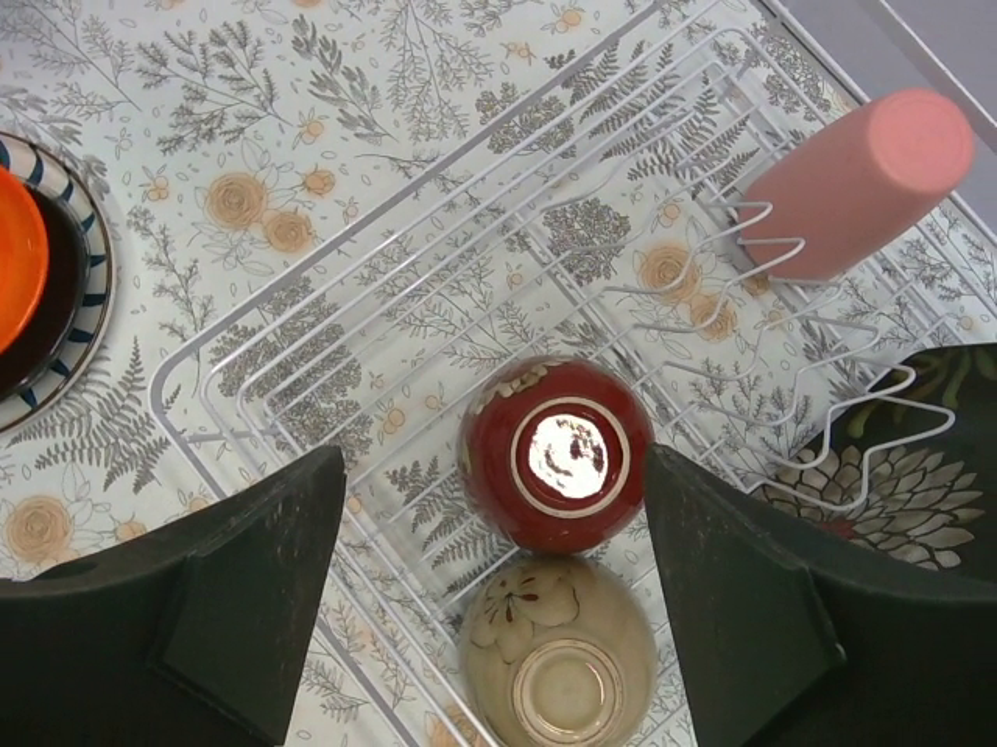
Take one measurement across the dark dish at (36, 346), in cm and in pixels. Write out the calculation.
Physical span ≈ 10.7 cm
Opposite edges: (31, 385), (62, 209)
Apparent span = √((62 − 31)² + (385 − 209)²) = 179 px
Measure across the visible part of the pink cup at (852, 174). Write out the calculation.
Physical span ≈ 6.4 cm
Opposite edges: (821, 131), (895, 235)
Apparent span = √((895 − 821)² + (235 − 131)²) = 128 px
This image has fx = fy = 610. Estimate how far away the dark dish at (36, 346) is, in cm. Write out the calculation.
Distance = focal length × physical span / apparent span = 610 × 10.7 / 179 = 36.5 cm
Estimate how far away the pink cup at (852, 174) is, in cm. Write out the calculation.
Distance = focal length × physical span / apparent span = 610 × 6.4 / 128 = 30.5 cm
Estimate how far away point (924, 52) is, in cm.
38.6
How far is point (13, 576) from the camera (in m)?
0.367
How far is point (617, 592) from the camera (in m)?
0.325
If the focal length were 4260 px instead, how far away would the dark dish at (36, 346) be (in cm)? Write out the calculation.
Distance = focal length × physical span / apparent span = 4260 × 10.7 / 179 = 254.6 cm
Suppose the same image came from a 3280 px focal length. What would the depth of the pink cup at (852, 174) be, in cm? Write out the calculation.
Distance = focal length × physical span / apparent span = 3280 × 6.4 / 128 = 164.0 cm
